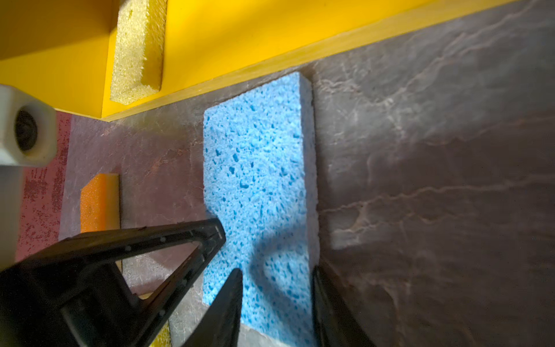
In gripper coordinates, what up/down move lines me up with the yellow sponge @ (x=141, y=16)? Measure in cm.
up 12.5 cm
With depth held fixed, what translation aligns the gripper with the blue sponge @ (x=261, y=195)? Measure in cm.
left 0.7 cm, then up 3.0 cm
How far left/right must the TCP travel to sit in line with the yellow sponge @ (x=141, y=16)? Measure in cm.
left 12.0 cm
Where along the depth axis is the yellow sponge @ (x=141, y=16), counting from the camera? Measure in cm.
17.4 cm
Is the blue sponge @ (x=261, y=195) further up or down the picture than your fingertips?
up
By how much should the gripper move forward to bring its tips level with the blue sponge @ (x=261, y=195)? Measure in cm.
2.4 cm
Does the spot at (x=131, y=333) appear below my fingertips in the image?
yes
